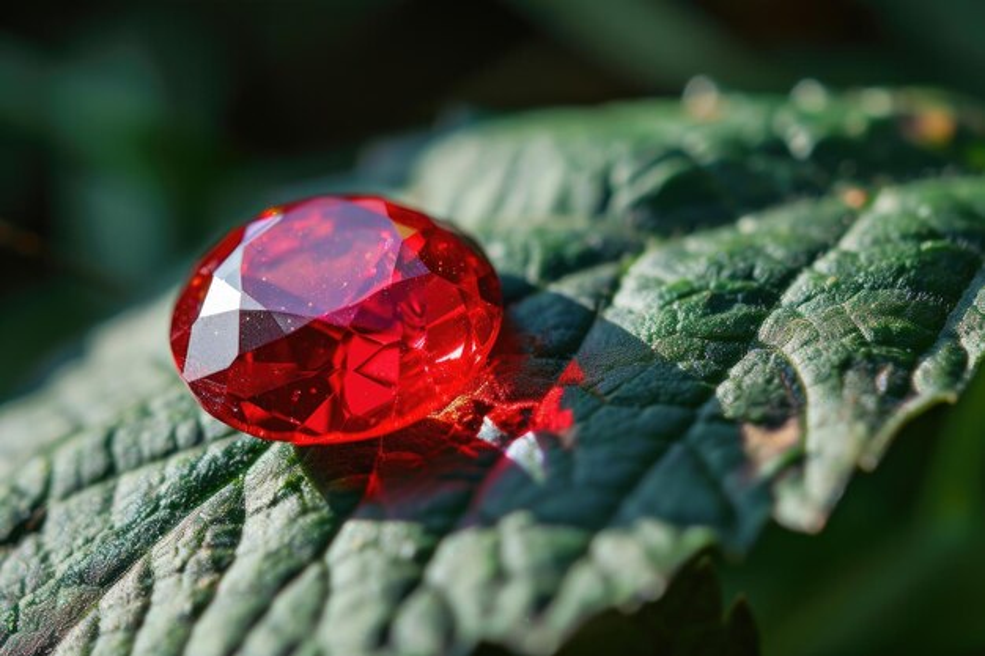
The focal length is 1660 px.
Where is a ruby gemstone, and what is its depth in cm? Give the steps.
Location: (335, 320)
Endpoints: (172, 348), (499, 294)
Size in pixels = sqrt((499 - 172)**2 + (348 - 294)**2) = 331 px
Actual size ~ 1.2 cm
Depth = focal length * actual size / size in pixels = 1660 * 1.2 / 331 = 6.0 cm
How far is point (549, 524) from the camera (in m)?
0.055
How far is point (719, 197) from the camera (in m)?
0.074
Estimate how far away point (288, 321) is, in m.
0.059
